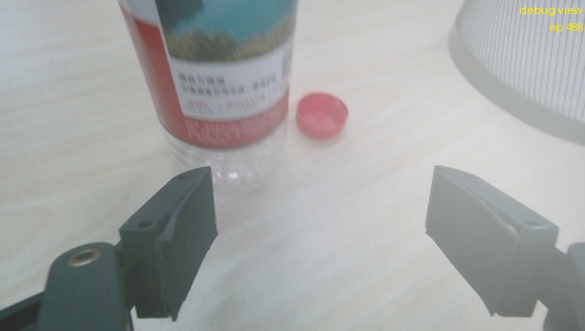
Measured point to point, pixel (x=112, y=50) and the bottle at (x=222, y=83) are 16.7 cm apart.
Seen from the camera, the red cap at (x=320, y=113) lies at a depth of 19.8 cm.
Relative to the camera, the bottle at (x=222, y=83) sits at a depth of 10.2 cm.
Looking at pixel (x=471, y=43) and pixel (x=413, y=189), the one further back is pixel (x=471, y=43).
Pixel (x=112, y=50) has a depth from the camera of 21.7 cm.
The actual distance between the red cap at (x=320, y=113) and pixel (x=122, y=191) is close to 12.5 cm.
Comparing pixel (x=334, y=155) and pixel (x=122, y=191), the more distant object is pixel (x=334, y=155).
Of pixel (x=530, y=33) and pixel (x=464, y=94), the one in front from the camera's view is pixel (x=530, y=33).
